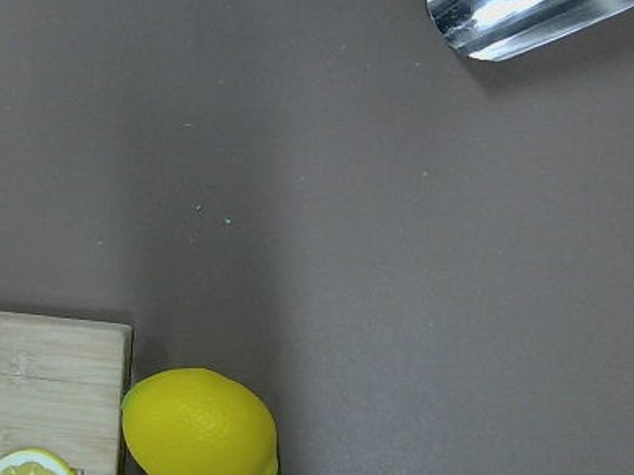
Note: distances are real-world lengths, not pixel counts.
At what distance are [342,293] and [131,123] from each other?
0.16 metres

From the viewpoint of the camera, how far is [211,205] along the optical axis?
44.4 cm

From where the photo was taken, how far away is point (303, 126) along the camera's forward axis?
43.7 centimetres

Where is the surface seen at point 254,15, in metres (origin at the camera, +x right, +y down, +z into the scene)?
(-0.037, -0.132, 0.433)

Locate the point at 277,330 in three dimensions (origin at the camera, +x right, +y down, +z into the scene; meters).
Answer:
(-0.024, 0.055, 0.448)

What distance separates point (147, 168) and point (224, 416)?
151 millimetres

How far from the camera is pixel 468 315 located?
442mm

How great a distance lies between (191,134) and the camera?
44.1 centimetres

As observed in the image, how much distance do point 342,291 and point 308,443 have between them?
0.09m

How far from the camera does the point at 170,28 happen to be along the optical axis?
437 millimetres

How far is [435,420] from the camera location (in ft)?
1.47

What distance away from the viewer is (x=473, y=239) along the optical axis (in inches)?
17.24

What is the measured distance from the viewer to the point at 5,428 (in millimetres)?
445

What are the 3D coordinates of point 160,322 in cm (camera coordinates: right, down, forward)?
(-9.4, 5.1, 45.1)

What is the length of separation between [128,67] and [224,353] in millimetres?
182

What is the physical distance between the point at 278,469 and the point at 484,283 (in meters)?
0.16

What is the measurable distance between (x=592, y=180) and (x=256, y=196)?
19.2 centimetres

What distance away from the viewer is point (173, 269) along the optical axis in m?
0.45
